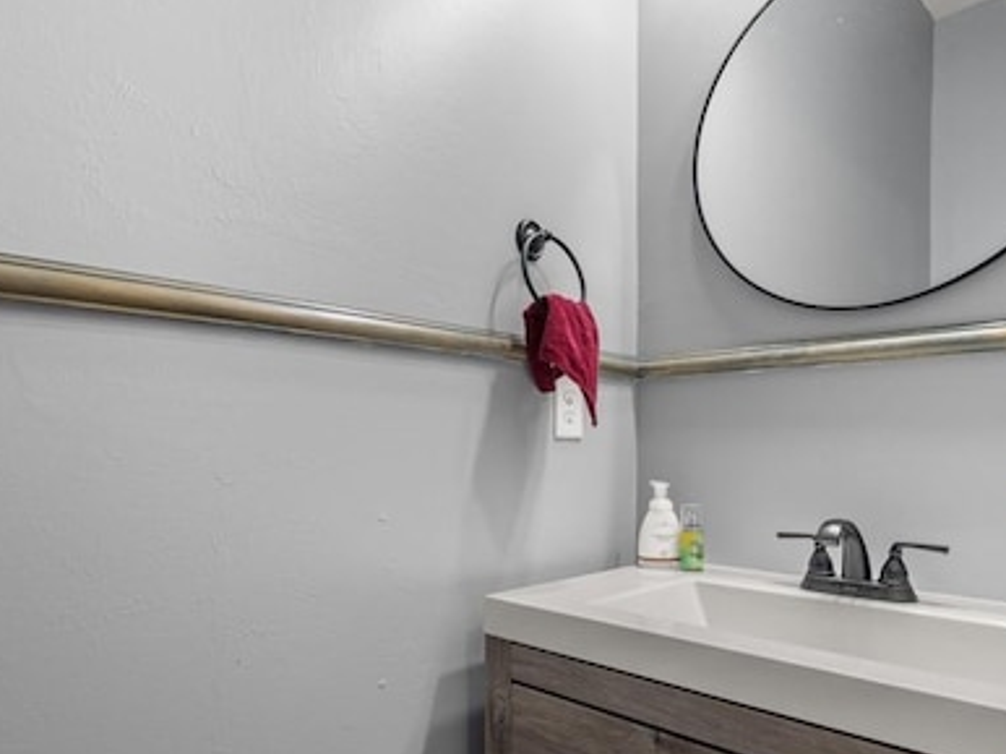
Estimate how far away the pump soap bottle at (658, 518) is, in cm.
123.7
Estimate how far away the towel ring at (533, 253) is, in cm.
113.3
